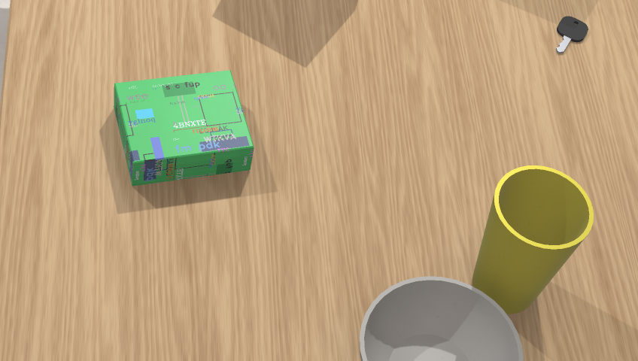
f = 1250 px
The distance of the key located at (x=570, y=31) from the box located at (x=182, y=127) is about 356 millimeters.
The point at (x=454, y=238) lies at roughly 909 millimeters from the camera.
Seen from the camera, the cup located at (x=539, y=219) lies at a depth of 863 millimeters.
In the real scene, the cup located at (x=539, y=219) and the point at (x=527, y=219) are separated by 9 millimeters, point to point.
Between the box located at (x=182, y=127) and the key located at (x=570, y=31), the one lying at greater depth is the key.
Seen from the camera, the point at (x=43, y=259) lies at a depth of 848 millimeters.
